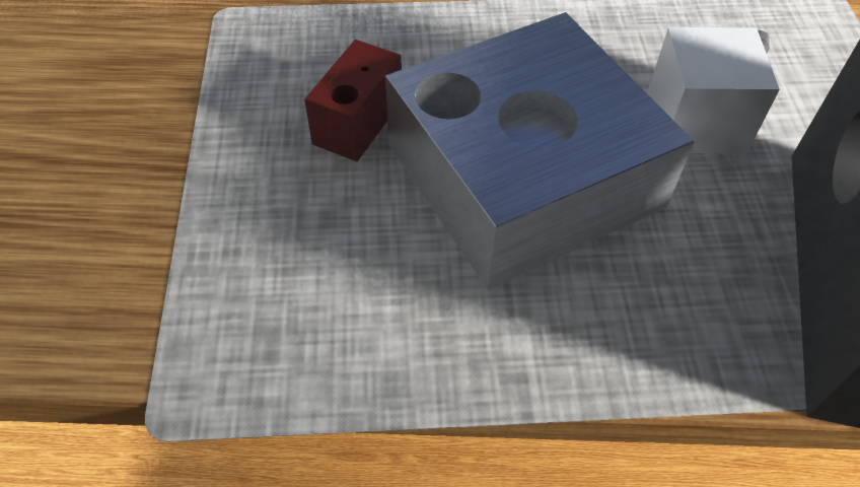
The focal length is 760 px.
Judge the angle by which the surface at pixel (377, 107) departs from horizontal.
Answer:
90 degrees
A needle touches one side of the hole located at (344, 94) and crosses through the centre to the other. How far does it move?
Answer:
1.7cm
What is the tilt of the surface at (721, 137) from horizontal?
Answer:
90 degrees
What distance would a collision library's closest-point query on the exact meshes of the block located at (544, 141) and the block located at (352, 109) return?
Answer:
1.1cm
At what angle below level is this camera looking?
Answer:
54 degrees
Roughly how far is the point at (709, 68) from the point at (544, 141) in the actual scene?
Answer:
11.6cm
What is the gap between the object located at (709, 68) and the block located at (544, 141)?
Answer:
2.6cm
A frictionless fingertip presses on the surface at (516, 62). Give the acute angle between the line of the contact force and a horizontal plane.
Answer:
90 degrees
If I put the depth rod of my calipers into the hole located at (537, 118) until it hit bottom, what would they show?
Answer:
1.5cm
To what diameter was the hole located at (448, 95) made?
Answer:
3.9cm
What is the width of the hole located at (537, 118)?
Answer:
4.5cm
